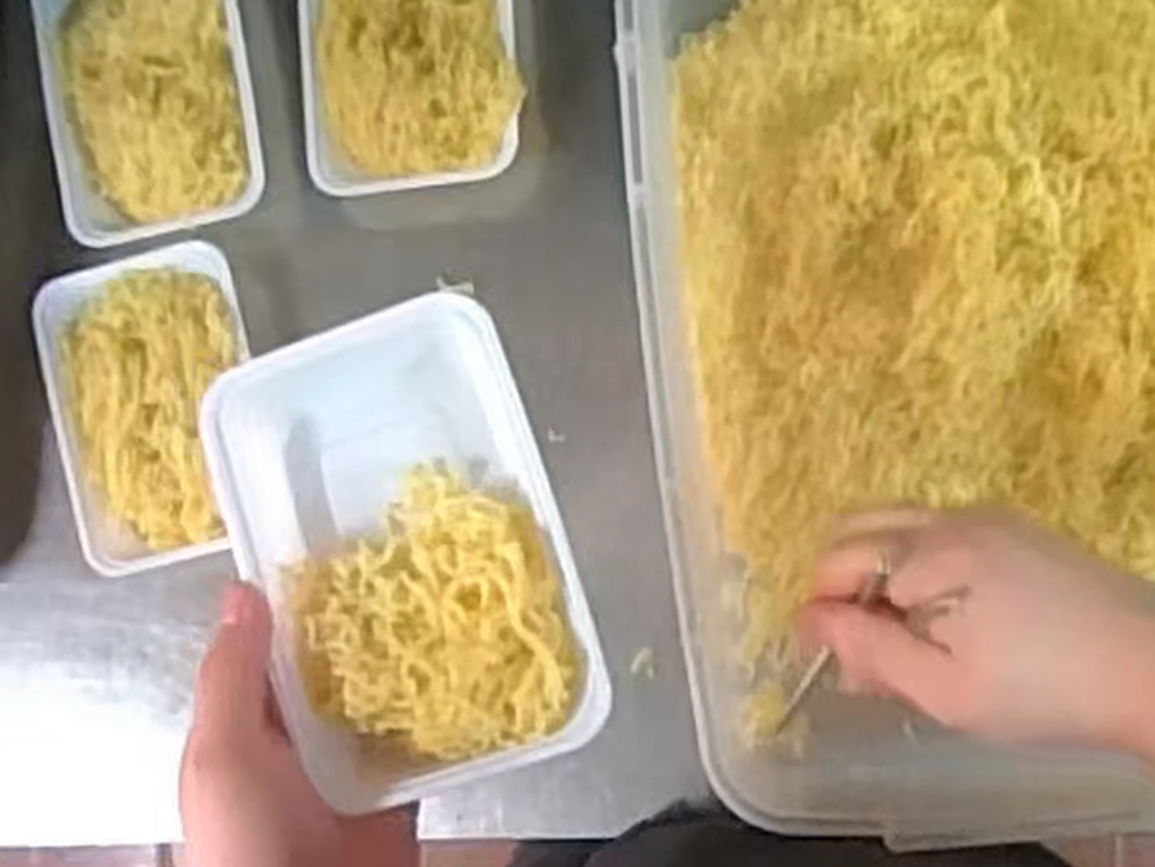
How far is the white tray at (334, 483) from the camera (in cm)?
49.7
